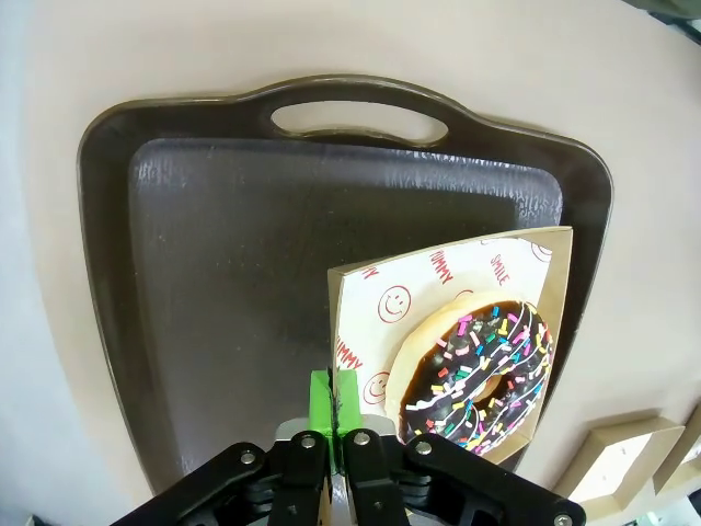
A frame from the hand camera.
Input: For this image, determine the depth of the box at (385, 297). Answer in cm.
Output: 15.4 cm.
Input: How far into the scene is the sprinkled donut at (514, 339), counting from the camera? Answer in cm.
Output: 16.8 cm.
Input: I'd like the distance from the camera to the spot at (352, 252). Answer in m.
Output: 0.220 m.
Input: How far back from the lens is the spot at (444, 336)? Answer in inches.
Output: 6.2 in.
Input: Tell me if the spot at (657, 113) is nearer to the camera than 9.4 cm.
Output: No.
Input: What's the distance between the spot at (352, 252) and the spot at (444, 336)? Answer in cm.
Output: 8.1 cm.
